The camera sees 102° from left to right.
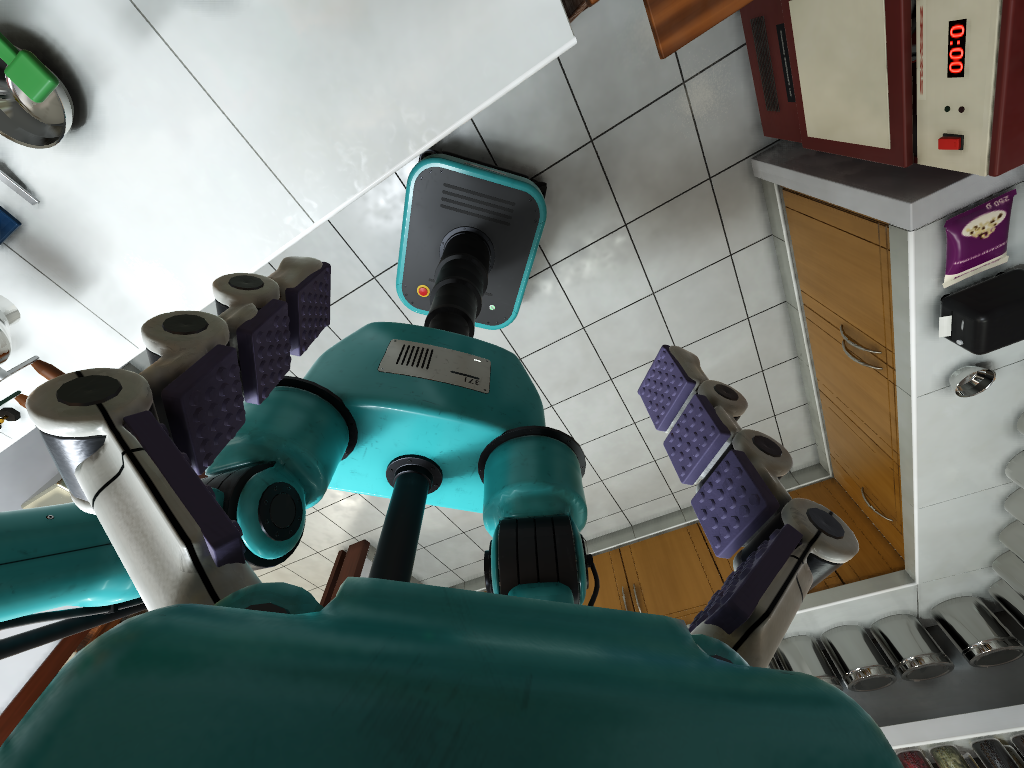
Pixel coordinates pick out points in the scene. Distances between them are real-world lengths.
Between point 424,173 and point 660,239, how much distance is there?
3.139ft

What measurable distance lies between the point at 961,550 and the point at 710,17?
7.167 ft

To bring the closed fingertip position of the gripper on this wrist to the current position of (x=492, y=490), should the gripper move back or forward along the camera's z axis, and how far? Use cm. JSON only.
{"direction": "forward", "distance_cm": 41.8}

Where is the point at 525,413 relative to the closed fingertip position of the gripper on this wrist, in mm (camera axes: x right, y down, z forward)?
(27, 67, 532)

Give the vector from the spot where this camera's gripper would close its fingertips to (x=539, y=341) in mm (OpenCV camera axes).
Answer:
(134, -182, 1803)

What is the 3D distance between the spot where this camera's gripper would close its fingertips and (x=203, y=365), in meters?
0.089

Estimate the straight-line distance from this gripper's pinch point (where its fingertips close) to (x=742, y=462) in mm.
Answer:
85

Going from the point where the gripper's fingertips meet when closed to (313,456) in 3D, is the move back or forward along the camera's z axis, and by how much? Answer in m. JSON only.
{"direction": "forward", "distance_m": 0.363}

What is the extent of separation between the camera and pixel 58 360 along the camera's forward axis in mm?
1054

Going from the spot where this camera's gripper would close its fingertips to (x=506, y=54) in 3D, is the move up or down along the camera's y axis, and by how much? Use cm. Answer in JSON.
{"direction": "up", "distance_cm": 54.6}

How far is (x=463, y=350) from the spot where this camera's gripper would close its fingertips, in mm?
606

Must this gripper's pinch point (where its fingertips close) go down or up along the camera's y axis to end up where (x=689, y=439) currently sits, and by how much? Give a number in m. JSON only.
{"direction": "down", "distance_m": 0.035}

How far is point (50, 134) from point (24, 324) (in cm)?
51.6

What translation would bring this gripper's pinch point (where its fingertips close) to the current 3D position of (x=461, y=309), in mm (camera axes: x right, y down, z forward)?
(-115, -158, 835)

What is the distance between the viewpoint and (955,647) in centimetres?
197.8

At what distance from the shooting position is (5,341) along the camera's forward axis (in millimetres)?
753

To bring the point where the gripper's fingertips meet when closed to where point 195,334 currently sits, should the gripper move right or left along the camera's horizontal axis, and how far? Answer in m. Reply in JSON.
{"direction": "left", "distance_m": 0.062}

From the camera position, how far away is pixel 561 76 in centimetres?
137.2

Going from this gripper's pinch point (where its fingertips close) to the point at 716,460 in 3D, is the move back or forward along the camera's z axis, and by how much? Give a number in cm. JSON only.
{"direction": "back", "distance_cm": 2.8}

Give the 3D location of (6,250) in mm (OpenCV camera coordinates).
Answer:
(-1088, -287, 893)
